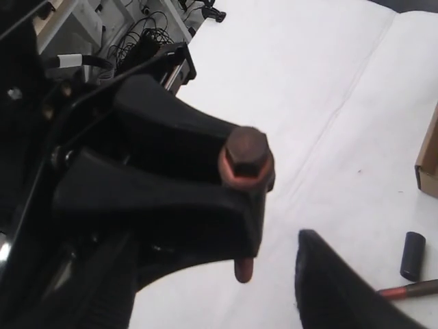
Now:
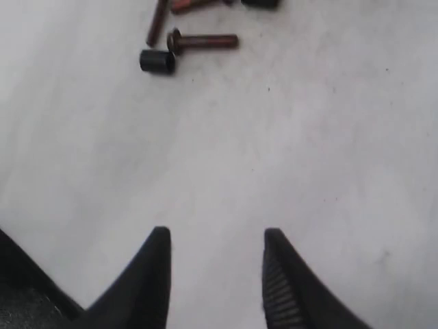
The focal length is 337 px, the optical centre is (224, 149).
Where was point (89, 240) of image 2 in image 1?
out of view
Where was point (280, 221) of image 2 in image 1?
out of view
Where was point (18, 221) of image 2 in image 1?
out of view
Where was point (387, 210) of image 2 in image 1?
out of view
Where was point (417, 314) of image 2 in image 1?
out of view
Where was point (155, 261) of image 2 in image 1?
on the gripper
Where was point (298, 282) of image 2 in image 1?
on the gripper
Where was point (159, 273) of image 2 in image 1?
on the gripper
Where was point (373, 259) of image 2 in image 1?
out of view
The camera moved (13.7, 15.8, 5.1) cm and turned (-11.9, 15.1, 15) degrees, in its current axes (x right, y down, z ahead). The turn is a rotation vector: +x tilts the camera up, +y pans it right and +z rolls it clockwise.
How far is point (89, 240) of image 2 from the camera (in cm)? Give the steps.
In image 1: out of view, so can't triangulate
Depth by eye: about 29.7 cm
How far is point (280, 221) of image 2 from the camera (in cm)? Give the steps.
In image 1: out of view, so can't triangulate
Depth by eye: about 23.4 cm
